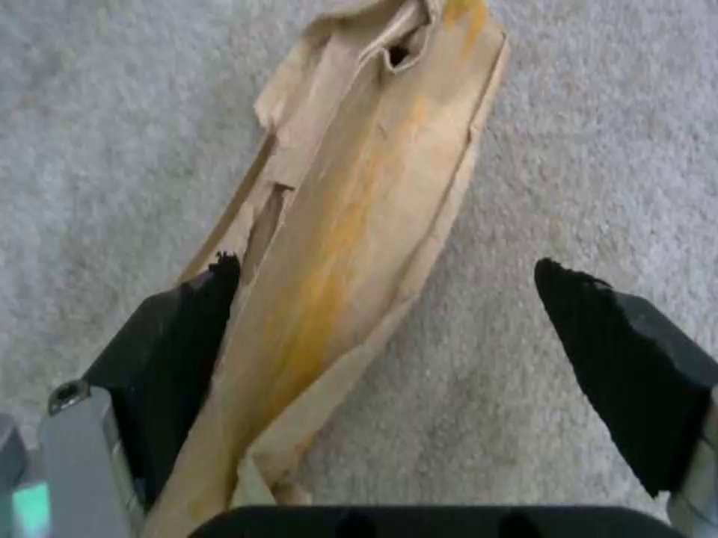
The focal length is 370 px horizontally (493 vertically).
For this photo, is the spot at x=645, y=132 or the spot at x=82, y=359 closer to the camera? The spot at x=82, y=359.
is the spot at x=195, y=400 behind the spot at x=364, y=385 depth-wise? No.
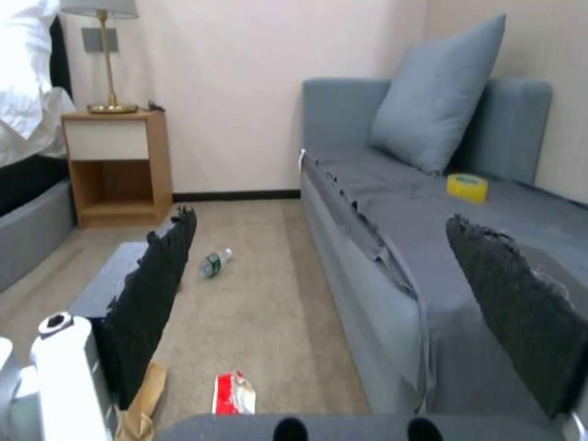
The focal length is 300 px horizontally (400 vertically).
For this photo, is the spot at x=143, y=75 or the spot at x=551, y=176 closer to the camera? The spot at x=551, y=176.
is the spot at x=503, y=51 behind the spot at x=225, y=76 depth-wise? No.
